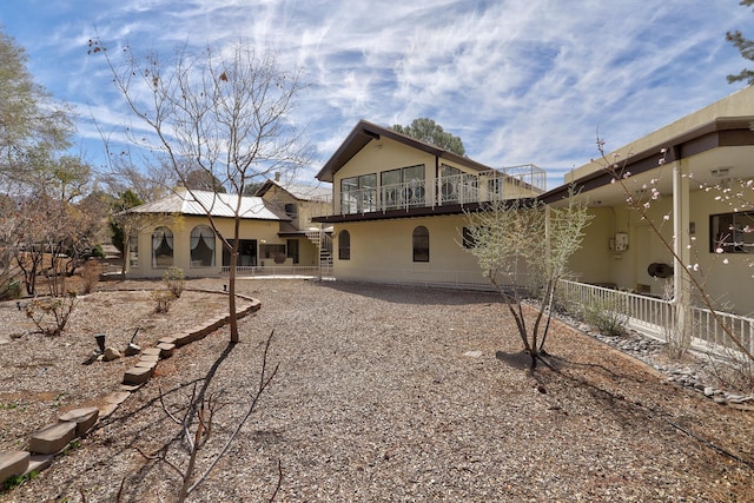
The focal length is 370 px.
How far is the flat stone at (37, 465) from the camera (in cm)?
295.9
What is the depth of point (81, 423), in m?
3.497
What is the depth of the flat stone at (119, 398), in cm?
421.3
